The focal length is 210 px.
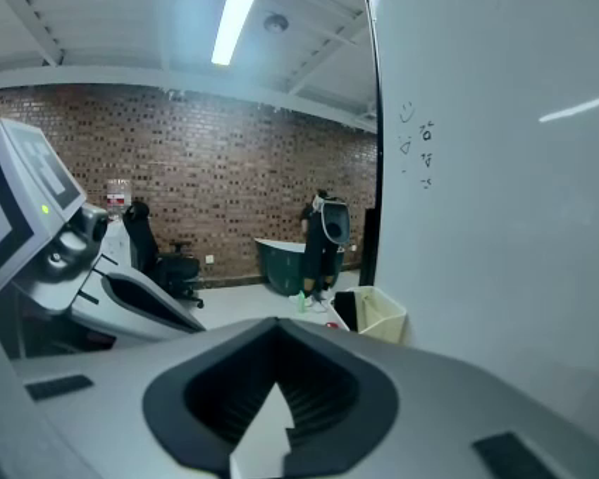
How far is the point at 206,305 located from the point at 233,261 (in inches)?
27.32

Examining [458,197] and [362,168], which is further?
[362,168]

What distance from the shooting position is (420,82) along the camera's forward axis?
0.279m

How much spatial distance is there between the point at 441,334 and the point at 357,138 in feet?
12.281

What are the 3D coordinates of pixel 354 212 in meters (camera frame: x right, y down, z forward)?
(0.934, -0.451, 3.557)

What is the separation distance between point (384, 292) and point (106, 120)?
3.048m

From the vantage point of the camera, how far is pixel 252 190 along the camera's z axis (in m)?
2.665

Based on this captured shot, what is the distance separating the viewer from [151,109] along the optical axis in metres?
1.880

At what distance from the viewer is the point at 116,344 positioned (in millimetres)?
85

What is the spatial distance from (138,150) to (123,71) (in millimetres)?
1086

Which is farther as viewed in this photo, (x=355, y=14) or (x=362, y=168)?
(x=362, y=168)

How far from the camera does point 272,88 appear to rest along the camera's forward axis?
8.316 feet

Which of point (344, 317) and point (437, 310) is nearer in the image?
point (437, 310)

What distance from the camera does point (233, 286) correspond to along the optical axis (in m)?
2.681

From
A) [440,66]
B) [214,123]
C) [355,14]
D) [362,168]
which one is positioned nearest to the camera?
[440,66]

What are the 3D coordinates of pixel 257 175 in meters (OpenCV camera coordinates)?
(-0.551, -0.835, 2.660)

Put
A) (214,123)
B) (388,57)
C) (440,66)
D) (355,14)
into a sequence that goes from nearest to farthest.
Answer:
(440,66) → (388,57) → (355,14) → (214,123)

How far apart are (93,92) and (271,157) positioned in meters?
2.465

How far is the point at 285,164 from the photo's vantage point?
9.273ft

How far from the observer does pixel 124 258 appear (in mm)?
1733

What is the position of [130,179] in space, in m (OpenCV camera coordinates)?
(-1.926, -0.630, 1.939)

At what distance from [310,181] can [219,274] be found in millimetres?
1830

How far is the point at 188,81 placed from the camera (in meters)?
1.997
